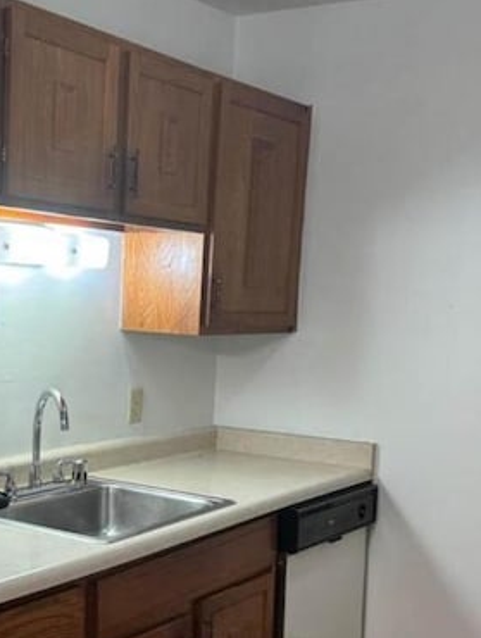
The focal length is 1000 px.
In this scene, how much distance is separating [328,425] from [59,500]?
1126 mm

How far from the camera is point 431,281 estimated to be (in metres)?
3.29

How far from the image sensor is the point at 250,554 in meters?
2.75

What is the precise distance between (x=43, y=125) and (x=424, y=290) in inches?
58.3

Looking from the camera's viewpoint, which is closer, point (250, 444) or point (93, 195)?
point (93, 195)

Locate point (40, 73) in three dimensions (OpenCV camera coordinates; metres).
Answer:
(-0.45, -0.55, 2.28)

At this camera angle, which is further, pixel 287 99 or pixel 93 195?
pixel 287 99

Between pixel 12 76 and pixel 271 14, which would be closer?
pixel 12 76

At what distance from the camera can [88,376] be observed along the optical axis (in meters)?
3.02

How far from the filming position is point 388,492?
132 inches

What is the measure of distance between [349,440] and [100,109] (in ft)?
4.88

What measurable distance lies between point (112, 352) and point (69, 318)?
0.24 metres

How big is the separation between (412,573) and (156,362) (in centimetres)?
109

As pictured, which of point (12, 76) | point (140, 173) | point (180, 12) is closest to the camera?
point (12, 76)

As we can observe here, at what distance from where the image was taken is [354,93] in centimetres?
342

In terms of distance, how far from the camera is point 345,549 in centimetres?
323

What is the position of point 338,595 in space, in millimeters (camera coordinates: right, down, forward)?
(317, 894, 3205)

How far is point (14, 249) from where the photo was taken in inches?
102

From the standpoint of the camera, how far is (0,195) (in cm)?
219

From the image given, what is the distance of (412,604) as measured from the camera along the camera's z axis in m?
3.30

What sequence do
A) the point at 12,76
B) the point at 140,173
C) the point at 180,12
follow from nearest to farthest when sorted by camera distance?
the point at 12,76, the point at 140,173, the point at 180,12

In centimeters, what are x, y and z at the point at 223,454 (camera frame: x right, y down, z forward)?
(-6, 48, 352)

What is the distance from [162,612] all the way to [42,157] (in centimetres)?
111
